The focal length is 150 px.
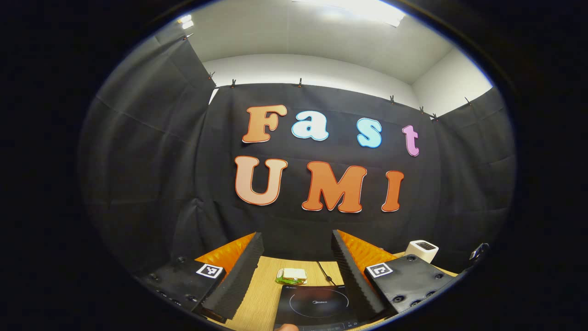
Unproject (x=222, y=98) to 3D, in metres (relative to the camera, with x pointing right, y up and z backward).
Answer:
(-0.530, 0.582, -0.888)

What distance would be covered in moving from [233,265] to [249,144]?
81.0 centimetres

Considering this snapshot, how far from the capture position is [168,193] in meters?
0.57

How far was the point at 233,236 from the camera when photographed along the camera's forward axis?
76.2 cm

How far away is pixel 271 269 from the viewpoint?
56.7cm

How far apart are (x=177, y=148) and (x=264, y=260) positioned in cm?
87.6

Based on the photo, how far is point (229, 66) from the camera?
1.57 metres

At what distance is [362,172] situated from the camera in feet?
2.52

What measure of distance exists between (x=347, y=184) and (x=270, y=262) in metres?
0.66

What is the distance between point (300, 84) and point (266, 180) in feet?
2.57

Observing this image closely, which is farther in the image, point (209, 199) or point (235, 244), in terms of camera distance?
point (209, 199)

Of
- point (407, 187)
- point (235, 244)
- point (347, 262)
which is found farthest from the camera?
point (407, 187)

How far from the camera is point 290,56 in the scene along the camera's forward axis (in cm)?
160.9

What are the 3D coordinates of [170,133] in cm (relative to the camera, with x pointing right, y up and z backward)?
(-68.1, 21.3, -57.7)

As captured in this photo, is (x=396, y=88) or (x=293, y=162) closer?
(x=293, y=162)

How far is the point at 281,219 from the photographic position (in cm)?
76.3

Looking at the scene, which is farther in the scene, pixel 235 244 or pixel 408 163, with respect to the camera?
pixel 408 163

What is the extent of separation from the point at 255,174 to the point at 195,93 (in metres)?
0.78

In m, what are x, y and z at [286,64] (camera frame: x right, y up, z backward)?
(-0.089, 1.602, -1.556)

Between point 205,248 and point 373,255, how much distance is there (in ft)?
3.62

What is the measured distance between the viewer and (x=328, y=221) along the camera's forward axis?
2.471 ft

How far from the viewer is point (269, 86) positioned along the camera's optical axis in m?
0.90

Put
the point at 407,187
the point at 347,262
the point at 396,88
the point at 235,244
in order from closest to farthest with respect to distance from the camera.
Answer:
the point at 347,262 < the point at 235,244 < the point at 407,187 < the point at 396,88
